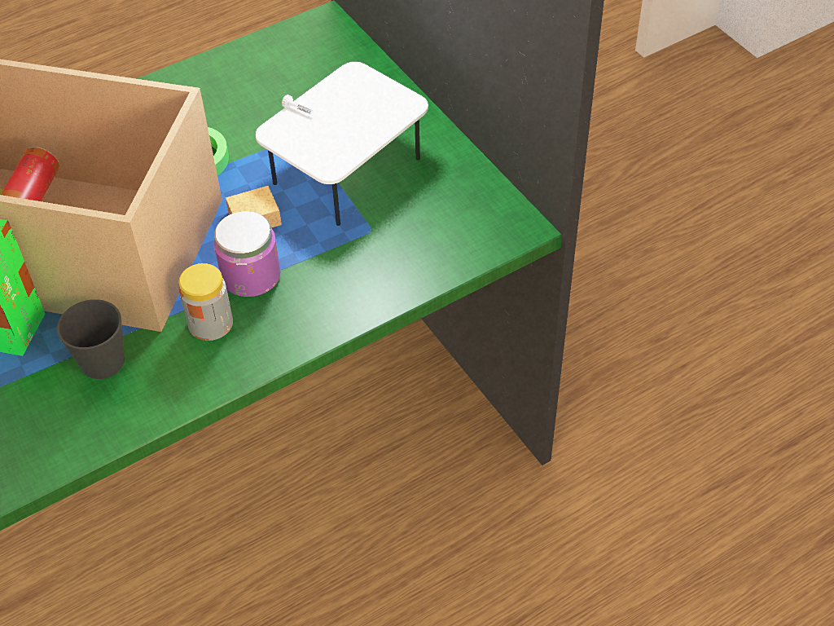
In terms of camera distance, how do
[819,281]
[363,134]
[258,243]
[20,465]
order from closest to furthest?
[20,465]
[258,243]
[363,134]
[819,281]

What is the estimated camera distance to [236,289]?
1.756 meters

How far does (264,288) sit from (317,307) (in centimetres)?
8.0

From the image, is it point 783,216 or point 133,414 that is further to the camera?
point 783,216

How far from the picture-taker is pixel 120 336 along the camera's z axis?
5.400 feet

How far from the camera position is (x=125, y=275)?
1651 mm

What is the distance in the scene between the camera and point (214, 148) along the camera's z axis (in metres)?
1.965

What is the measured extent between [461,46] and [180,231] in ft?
1.630

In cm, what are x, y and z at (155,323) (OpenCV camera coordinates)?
(-36.0, 1.4, 172.1)

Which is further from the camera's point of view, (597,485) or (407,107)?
(597,485)

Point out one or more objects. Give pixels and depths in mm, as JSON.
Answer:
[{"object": "bolt", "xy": [296, 105], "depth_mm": 1845}, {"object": "cup", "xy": [93, 331], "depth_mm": 1697}]

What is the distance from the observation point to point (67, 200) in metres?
1.896

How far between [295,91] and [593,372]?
2.697 feet

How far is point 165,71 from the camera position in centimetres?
208.7

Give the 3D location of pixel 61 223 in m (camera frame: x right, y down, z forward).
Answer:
(-0.454, -0.114, 1.598)

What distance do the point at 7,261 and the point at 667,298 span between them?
54.91 inches

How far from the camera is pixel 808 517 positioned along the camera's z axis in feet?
7.303

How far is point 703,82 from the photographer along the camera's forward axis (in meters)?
2.969
